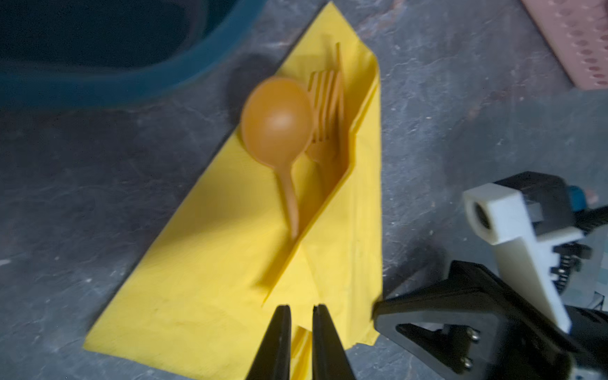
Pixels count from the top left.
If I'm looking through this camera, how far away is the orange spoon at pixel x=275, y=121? approx. 4.6 inches
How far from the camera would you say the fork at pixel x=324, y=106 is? approx. 5.2 inches
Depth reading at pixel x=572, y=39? approx. 8.5 inches
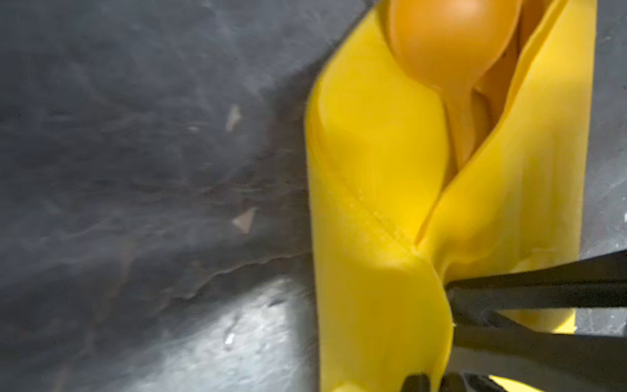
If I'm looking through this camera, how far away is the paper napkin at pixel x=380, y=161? approx. 4.8 inches
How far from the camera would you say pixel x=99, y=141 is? approx. 4.1 inches
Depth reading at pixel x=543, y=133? approx. 4.8 inches
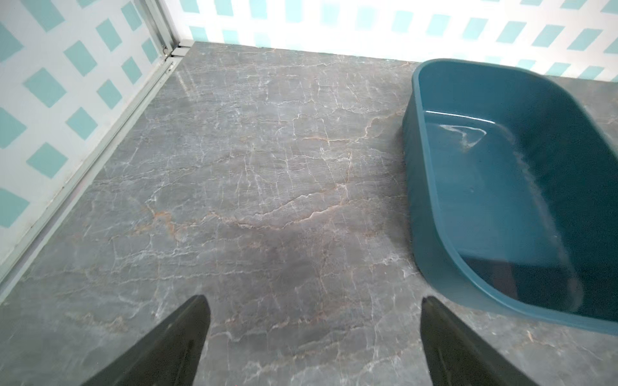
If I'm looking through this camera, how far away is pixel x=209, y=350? approx. 6.2 inches
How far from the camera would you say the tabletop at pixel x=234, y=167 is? approx. 9.4 inches
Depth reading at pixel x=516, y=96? approx. 10.0 inches
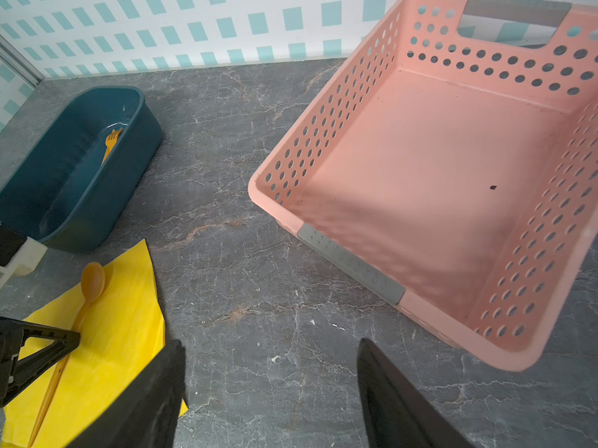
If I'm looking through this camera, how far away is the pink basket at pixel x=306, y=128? approx. 9.8 inches
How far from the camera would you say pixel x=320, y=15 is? approx. 15.0 inches
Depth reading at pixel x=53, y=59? approx. 20.9 inches
